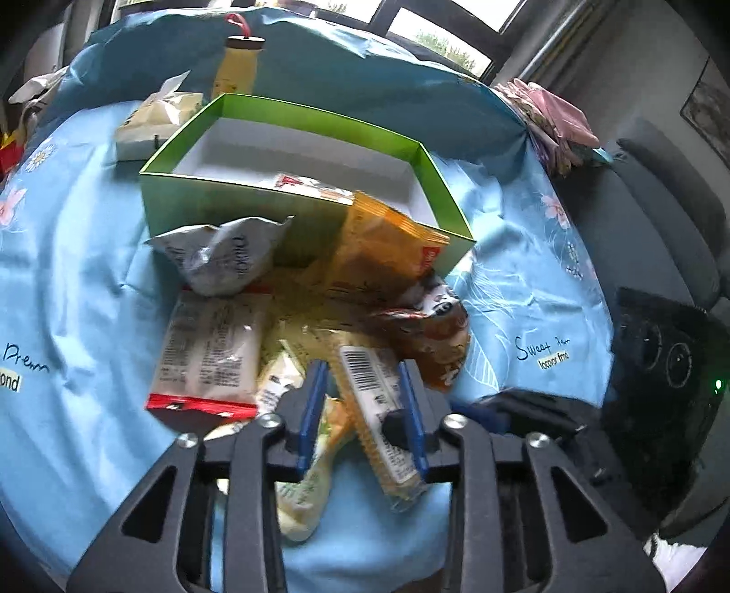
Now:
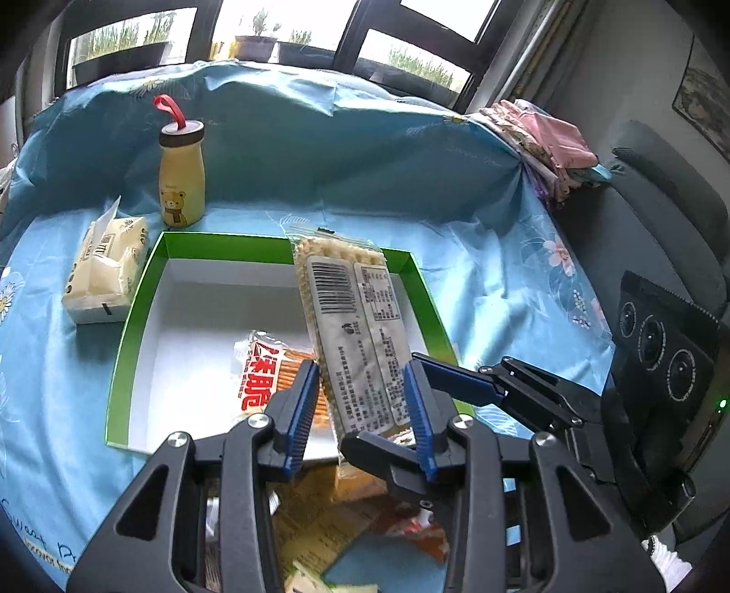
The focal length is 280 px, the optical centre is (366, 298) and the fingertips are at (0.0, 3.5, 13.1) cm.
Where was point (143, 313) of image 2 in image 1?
[189, 139]
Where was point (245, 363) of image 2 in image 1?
[274, 185]
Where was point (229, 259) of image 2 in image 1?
[274, 124]
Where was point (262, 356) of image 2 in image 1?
[288, 182]
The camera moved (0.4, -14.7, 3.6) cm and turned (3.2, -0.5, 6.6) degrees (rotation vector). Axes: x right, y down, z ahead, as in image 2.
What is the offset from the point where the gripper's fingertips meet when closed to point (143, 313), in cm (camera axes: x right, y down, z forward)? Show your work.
In image 1: (189, 139)
Lens distortion: too large to triangulate
Depth by eye ≈ 18.2 cm
Right of the camera ≈ -19.0 cm
Down from the camera ≈ 1.3 cm
Offset = (right, down, depth) - fingertips = (-19.0, 1.3, 18.2) - (0.0, 3.5, 13.1) = (-19.0, -2.2, 5.1) cm
Would closing now pinch that exact spot? no
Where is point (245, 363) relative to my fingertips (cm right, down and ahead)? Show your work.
In image 1: (274, 185)
Lens distortion: too large to triangulate
Depth by eye ≈ 23.5 cm
Right of the camera ≈ -11.1 cm
Down from the camera ≈ 6.0 cm
Offset = (right, down, depth) - fingertips = (-11.1, 6.0, 23.5) - (0.0, 3.5, 13.1) = (-11.1, 2.5, 10.4) cm
Would closing now pinch that exact spot? no
